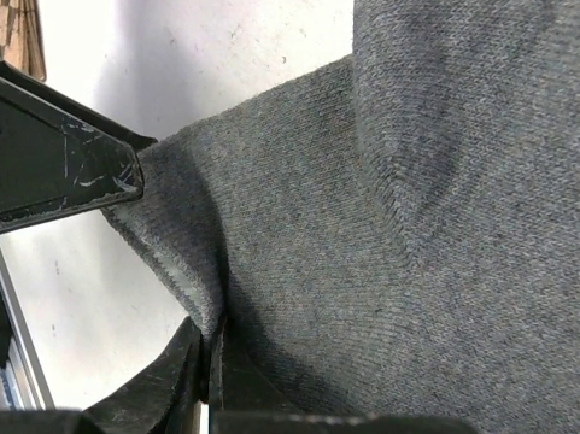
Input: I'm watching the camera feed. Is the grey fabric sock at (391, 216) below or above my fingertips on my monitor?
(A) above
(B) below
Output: (A) above
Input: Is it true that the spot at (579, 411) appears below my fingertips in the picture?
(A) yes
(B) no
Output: (A) yes
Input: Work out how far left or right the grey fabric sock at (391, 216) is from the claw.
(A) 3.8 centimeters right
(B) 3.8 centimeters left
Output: (A) 3.8 centimeters right
